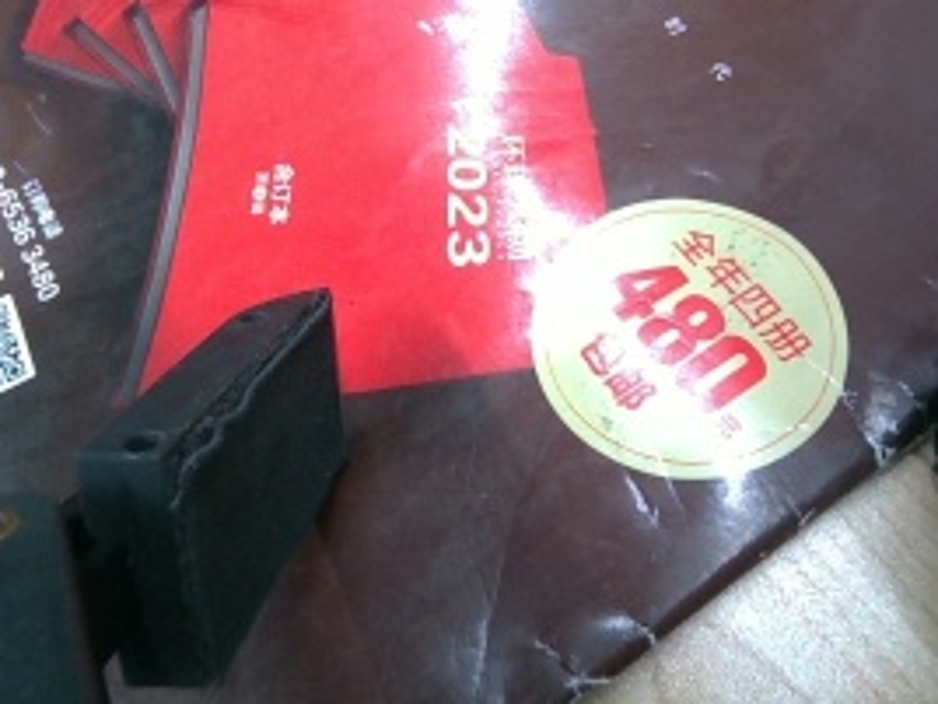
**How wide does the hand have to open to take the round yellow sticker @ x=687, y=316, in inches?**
1.7 in

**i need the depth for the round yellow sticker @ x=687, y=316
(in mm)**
107 mm

